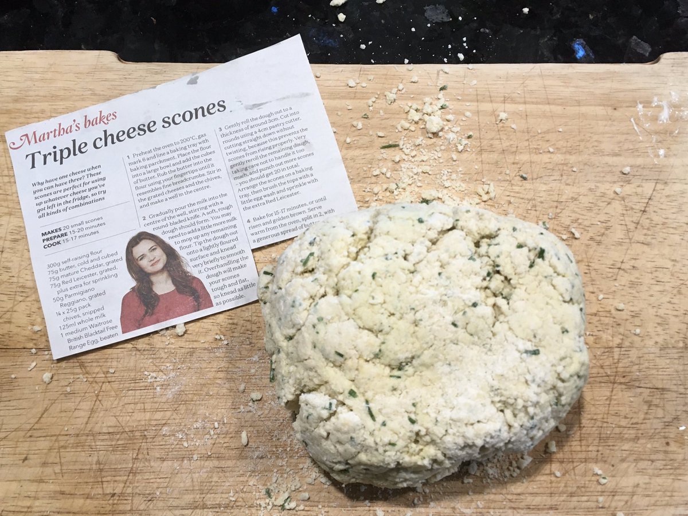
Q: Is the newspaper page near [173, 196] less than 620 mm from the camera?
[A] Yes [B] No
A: [A]
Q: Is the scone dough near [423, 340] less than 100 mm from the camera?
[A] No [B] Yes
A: [A]
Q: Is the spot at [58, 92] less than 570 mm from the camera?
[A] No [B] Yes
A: [B]
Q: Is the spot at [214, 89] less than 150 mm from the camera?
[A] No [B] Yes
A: [A]
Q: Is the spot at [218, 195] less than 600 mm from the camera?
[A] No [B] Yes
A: [B]
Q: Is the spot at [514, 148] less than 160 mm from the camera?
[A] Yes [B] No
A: [B]
